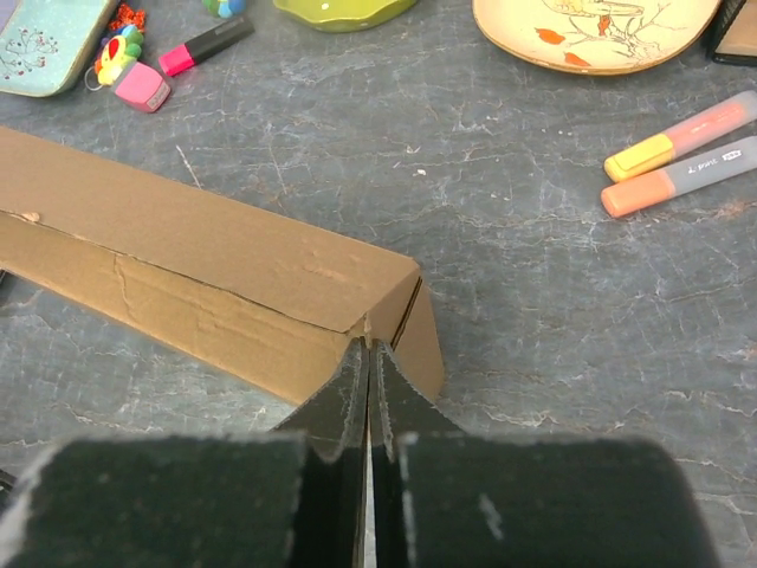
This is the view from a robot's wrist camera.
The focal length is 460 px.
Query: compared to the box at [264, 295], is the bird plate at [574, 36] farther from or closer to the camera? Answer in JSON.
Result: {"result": "farther"}
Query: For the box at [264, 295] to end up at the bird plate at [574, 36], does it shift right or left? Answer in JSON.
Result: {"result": "right"}
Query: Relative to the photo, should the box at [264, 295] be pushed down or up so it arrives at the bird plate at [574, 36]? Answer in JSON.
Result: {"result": "up"}
